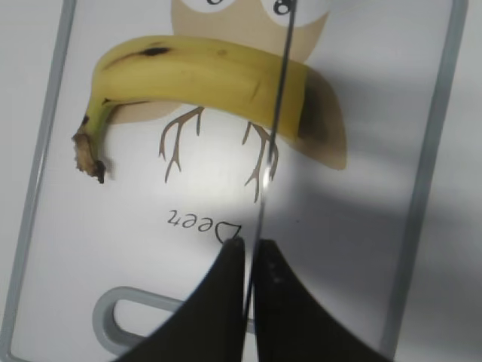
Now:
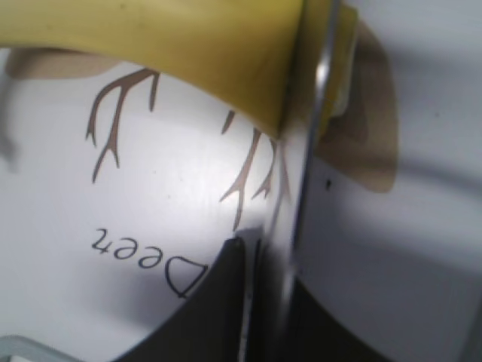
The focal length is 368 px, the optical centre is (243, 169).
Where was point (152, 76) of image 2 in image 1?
[197, 114]
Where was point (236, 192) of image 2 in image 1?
[254, 179]
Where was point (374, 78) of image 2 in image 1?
[328, 103]
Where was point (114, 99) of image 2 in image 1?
[174, 130]
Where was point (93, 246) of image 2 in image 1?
[168, 221]
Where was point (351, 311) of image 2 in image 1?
[330, 242]
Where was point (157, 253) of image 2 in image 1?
[209, 221]
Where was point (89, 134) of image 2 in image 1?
[161, 153]
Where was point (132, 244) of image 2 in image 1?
[193, 218]
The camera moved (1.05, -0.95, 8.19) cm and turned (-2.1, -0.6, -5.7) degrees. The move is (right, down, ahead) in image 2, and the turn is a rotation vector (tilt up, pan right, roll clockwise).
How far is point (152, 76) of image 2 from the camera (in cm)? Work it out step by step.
Match in image 1: (197, 114)
Lens distortion: small
Corrected for the turn = (197, 114) rotated by (2.1, 0.6, 5.7) degrees = (207, 96)
Shift in x = 207 - 152 = 55 px
Pixels from centre = 207 - 243 = -36 px
Depth = (focal length * move right - pixels from centre * move ahead) / shift = (368 * 1.05 - (-36) * 8.19) / 55 = (386.4 - (-294.84)) / 55 = 681.24 / 55 = 12.4 cm
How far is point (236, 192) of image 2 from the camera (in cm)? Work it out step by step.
Match in image 1: (254, 179)
Lens distortion: small
Corrected for the turn = (254, 179) rotated by (2.1, 0.6, 5.7) degrees = (257, 167)
Shift in y = 167 - 192 = -25 px
Pixels from centre = 167 - 169 = -2 px
Depth = (focal length * move down - pixels from centre * move ahead) / shift = (368 * (-0.95) - (-2) * 8.19) / (-25) = (-349.6 - (-16.38)) / (-25) = -333.22 / (-25) = 13.3 cm
